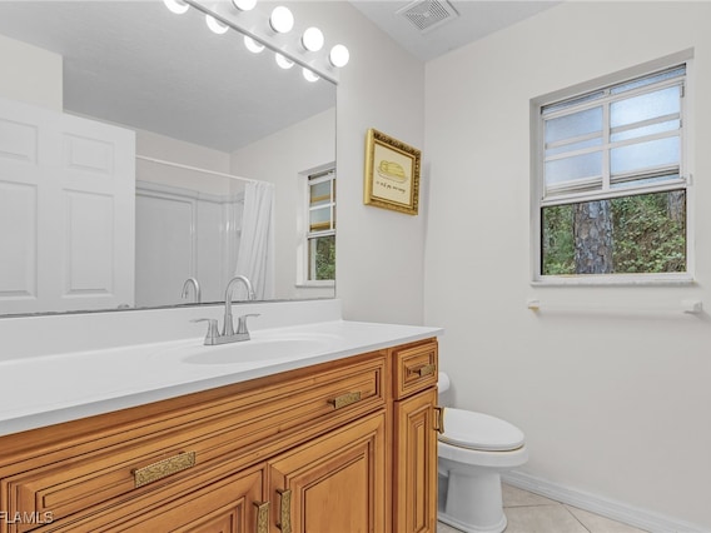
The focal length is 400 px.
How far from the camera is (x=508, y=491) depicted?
202cm

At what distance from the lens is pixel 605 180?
6.28ft

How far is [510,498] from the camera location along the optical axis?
1.94 m

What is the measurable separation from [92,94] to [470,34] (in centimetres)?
189

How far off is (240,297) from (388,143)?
3.75 ft

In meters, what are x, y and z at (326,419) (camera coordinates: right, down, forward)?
(-0.08, 0.40, 1.04)

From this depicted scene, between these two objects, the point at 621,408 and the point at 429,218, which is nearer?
the point at 621,408

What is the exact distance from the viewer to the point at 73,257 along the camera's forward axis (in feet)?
3.72

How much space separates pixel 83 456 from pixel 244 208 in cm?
106

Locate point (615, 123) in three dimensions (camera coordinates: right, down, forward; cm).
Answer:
(127, -70, 191)

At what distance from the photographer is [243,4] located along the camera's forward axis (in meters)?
1.50

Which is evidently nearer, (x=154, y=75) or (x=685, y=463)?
(x=154, y=75)

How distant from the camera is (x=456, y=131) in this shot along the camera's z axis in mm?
2306

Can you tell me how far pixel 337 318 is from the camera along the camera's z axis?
1.88m

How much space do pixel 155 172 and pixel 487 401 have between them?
1.93 meters

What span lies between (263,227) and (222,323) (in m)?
0.42

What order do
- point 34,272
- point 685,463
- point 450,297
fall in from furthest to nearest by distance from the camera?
1. point 450,297
2. point 685,463
3. point 34,272

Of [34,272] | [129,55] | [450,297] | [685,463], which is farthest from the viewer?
[450,297]

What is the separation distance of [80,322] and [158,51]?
906 millimetres

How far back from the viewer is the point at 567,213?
2042 millimetres

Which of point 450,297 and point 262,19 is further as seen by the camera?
point 450,297

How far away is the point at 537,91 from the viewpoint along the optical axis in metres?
2.02

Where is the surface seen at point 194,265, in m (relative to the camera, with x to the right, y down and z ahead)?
(-0.55, 0.00, 1.38)
